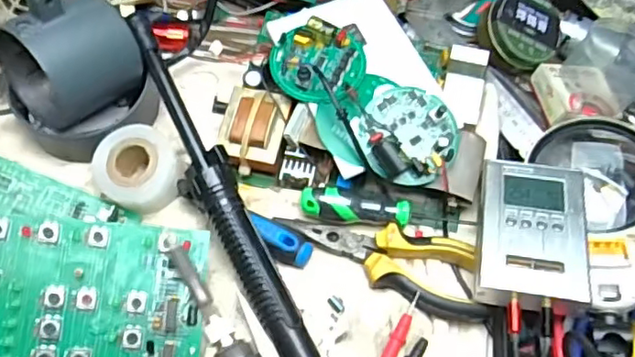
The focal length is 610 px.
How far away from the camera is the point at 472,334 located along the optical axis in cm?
42.0

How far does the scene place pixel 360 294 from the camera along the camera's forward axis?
0.43m

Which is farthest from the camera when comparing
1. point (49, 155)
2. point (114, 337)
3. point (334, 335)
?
point (49, 155)

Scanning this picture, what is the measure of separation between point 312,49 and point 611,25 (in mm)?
278

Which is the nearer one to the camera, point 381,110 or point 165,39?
point 381,110

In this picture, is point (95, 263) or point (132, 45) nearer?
point (95, 263)

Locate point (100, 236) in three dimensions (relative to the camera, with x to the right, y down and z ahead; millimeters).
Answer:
(-140, 37, 387)

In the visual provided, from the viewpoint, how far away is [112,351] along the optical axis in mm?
373

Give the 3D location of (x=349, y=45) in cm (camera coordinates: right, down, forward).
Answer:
(2.4, -10.1, 46.3)

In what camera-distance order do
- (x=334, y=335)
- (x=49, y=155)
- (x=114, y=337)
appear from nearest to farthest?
(x=114, y=337) → (x=334, y=335) → (x=49, y=155)

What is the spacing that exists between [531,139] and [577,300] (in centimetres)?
15.3

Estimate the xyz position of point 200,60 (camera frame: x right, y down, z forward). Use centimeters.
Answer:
(-9.9, -9.9, 50.7)

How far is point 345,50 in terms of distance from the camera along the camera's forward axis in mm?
461

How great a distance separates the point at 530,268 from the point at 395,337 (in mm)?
97

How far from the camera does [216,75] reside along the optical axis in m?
0.51

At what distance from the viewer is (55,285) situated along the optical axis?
37.3 cm

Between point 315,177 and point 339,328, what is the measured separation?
11.1 centimetres

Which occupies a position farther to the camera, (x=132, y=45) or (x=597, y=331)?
(x=132, y=45)

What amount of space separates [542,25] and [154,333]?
0.39 meters

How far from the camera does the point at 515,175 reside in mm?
430

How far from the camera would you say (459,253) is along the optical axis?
1.389 ft

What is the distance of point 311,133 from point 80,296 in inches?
7.57

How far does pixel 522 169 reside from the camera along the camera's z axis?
433 millimetres
